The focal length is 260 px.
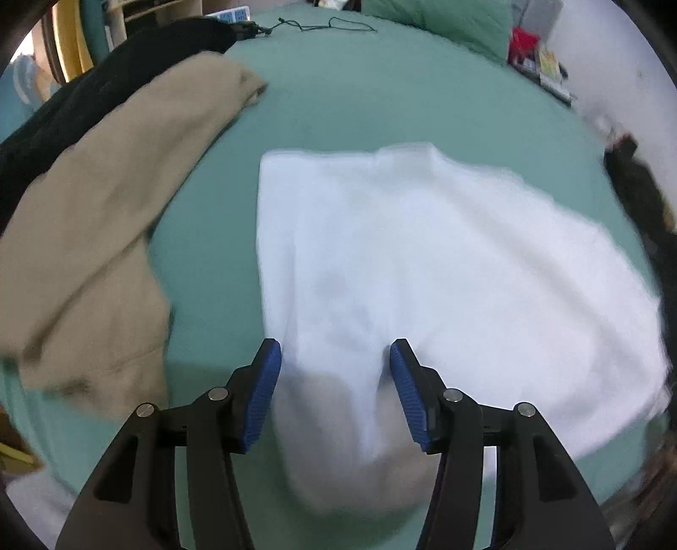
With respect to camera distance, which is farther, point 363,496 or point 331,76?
point 331,76

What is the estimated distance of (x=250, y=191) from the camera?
163 millimetres

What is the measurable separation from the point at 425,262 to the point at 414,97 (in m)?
0.244

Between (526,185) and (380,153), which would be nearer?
(380,153)

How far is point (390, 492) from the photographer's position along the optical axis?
9.9 centimetres

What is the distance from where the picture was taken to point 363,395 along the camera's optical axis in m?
0.121

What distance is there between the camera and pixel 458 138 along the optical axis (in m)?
0.231

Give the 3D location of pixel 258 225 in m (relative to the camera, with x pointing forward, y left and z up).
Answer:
(0.153, 0.047, 0.031)

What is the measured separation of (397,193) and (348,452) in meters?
0.164

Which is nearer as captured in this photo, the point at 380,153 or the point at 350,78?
the point at 380,153

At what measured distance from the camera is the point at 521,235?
16.4 cm

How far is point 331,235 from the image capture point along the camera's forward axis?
155 millimetres

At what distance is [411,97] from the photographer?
0.260m

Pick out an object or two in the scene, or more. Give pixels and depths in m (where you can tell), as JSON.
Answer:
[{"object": "beige garment", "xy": [105, 220]}, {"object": "green bed sheet", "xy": [381, 93], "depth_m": 0.251}, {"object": "large white garment", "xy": [423, 262], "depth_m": 0.152}]

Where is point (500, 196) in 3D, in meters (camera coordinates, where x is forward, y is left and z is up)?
(0.178, -0.136, 0.067)

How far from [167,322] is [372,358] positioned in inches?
4.31

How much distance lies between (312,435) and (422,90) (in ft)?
1.284

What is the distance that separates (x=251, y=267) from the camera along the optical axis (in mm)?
141
